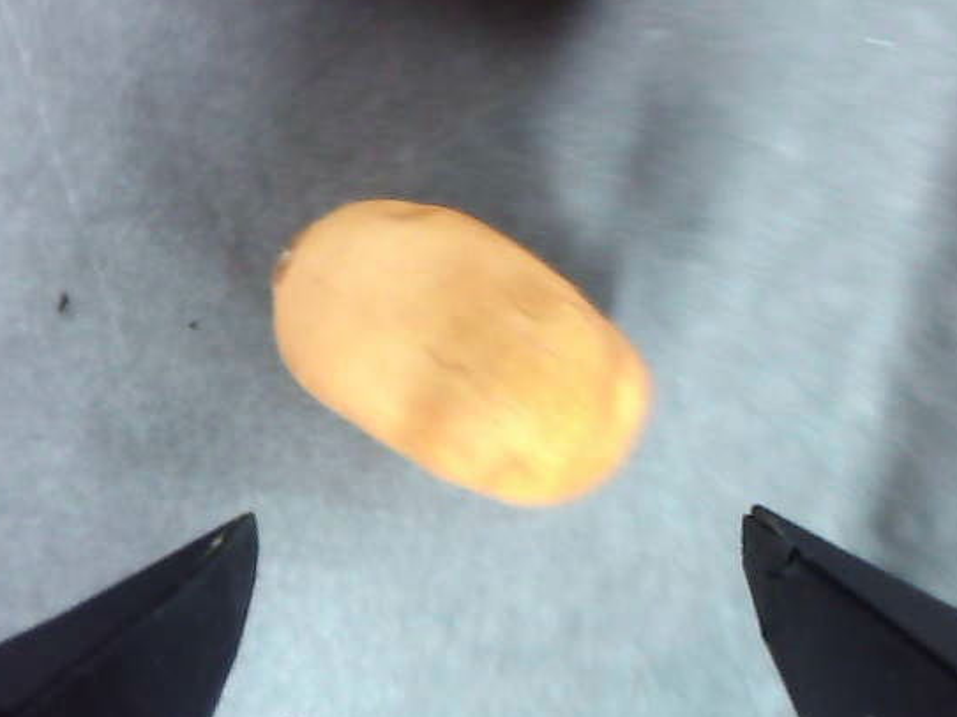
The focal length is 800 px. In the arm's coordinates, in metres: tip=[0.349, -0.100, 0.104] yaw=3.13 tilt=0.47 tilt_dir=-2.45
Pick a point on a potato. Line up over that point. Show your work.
Potato: at (458, 348)
Spot straight below the gripper: (378, 452)
Gap right in the image ≈ 0.005 m
Gap up in the image ≈ 0.031 m
Image right, in the arm's axes = (cos(yaw), sin(yaw)) = (cos(3.13), sin(3.13)) = (-1.000, 0.012)
Image up, in the arm's axes = (-sin(yaw), cos(yaw)) = (-0.012, -1.000)
Move = gap right × image right + gap up × image up = 0.005 × (-1.000, 0.012) + 0.031 × (-0.012, -1.000) = (-0.005, -0.031) m
Goal = tip + move = (0.349, -0.100) + (-0.005, -0.031) = (0.344, -0.131) m
Length of the move = √((-0.005)² + (-0.031)²) = 0.031 m
Lined up already (within 0.02 m)? 0.031 ≥ 0.02, so no
